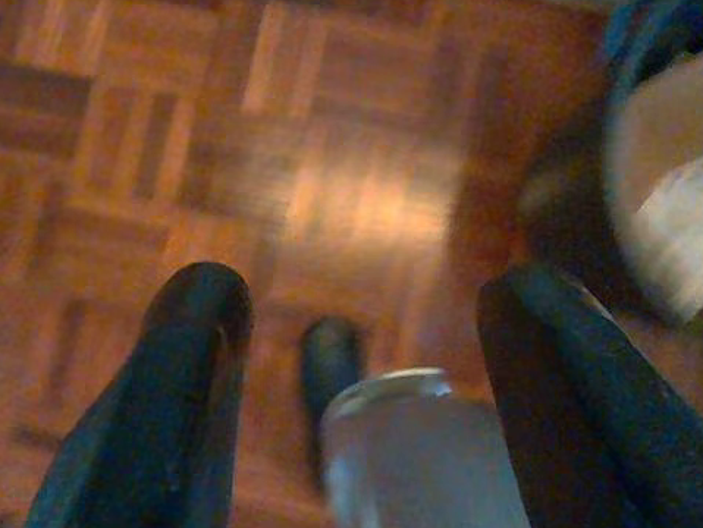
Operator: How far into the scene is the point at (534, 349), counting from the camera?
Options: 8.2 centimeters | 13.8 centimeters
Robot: 8.2 centimeters
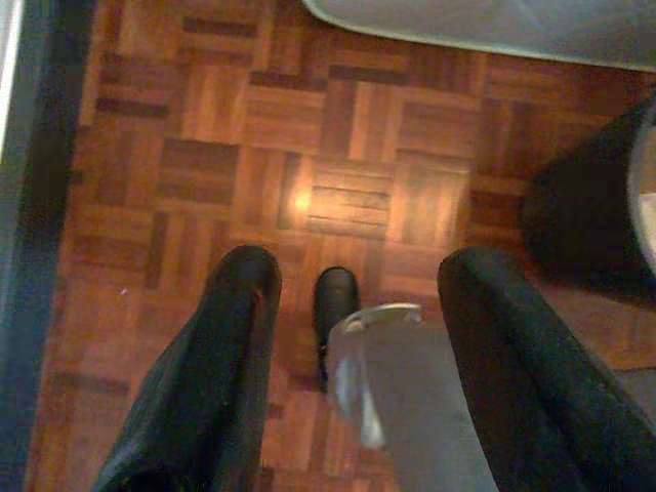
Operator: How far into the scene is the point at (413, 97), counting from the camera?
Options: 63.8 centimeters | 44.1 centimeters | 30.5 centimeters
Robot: 63.8 centimeters
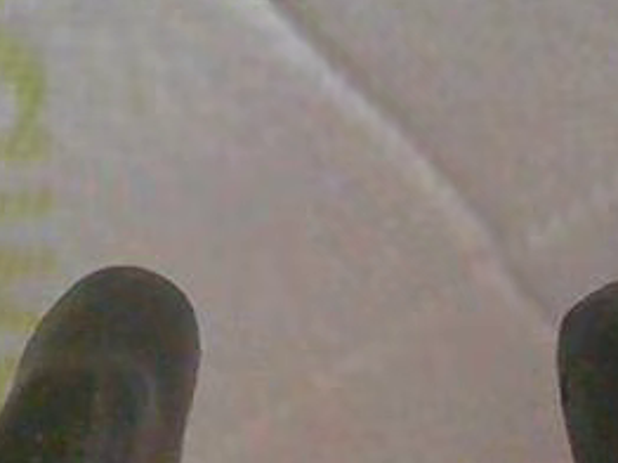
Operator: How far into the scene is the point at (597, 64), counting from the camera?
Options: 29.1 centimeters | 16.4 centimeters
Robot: 16.4 centimeters
